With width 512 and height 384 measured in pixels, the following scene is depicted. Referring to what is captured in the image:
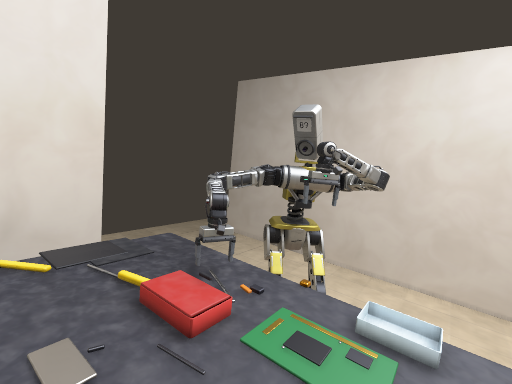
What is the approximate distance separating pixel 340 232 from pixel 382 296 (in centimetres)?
83.1

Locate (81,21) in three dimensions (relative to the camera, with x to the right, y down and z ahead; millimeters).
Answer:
(-1177, -1150, 1780)

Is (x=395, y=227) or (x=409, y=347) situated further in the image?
(x=395, y=227)

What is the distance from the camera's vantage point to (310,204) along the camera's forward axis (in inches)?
55.10

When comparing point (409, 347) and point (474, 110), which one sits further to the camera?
point (474, 110)

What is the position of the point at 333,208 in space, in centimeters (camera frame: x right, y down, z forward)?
(92.7, 19.7, 315.8)

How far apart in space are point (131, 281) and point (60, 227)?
1.461 metres

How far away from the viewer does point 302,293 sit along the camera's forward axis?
2.820 ft

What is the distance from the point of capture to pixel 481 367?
598 mm

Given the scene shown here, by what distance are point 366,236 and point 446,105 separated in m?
1.493

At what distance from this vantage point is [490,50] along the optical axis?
227.1 centimetres

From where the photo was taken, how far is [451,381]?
0.548 m

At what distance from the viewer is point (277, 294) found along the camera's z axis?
83.7 cm

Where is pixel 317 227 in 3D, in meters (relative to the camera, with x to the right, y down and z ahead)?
(0.352, 0.203, 1.510)

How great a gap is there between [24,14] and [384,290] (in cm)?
349.2

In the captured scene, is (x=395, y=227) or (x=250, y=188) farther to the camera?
(x=250, y=188)

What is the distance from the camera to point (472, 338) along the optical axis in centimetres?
196.5

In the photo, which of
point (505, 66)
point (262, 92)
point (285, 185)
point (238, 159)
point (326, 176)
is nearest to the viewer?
point (326, 176)

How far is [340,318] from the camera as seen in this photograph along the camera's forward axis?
29.05 inches

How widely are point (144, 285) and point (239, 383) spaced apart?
1.164ft

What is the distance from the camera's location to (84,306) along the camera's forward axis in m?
0.677

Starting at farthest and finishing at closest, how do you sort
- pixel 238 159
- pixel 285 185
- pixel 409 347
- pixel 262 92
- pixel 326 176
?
1. pixel 238 159
2. pixel 262 92
3. pixel 285 185
4. pixel 326 176
5. pixel 409 347

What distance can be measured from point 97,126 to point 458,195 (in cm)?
312.6
